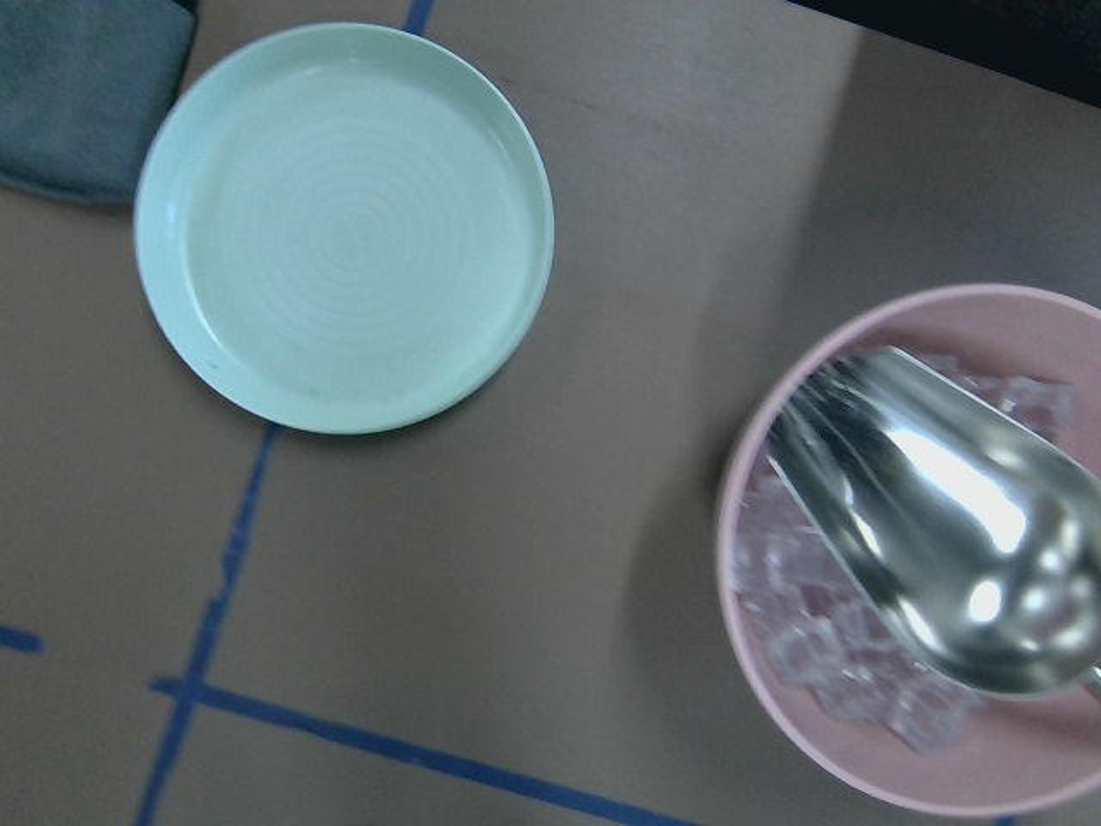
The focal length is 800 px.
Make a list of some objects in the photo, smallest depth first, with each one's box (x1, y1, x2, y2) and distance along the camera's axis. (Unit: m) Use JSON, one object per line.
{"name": "metal scoop", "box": [769, 348, 1101, 700], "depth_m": 0.303}
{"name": "pink bowl", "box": [717, 284, 1101, 817], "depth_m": 0.320}
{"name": "clear plastic ice cube", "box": [886, 671, 984, 754], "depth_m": 0.335}
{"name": "clear plastic ice cube", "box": [733, 530, 771, 594], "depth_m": 0.339}
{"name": "clear plastic ice cube", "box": [766, 618, 845, 685], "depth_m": 0.340}
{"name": "clear plastic ice cube", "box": [814, 664, 898, 724], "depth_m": 0.340}
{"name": "clear plastic ice cube", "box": [1000, 377, 1075, 441], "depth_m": 0.341}
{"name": "clear plastic ice cube", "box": [767, 527, 852, 590], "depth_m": 0.341}
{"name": "clear plastic ice cube", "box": [745, 470, 809, 528], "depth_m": 0.341}
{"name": "clear plastic ice cube", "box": [740, 590, 809, 640], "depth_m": 0.342}
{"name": "clear plastic ice cube", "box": [829, 595, 898, 652], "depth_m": 0.342}
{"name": "clear plastic ice cube", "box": [850, 644, 931, 688], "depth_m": 0.342}
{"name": "clear plastic ice cube", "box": [913, 353, 960, 377], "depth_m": 0.346}
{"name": "clear plastic ice cube", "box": [948, 372, 1008, 408], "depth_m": 0.352}
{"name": "dark gray cloth", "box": [0, 0, 196, 203], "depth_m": 0.356}
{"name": "light green plate", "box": [136, 24, 554, 434], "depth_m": 0.377}

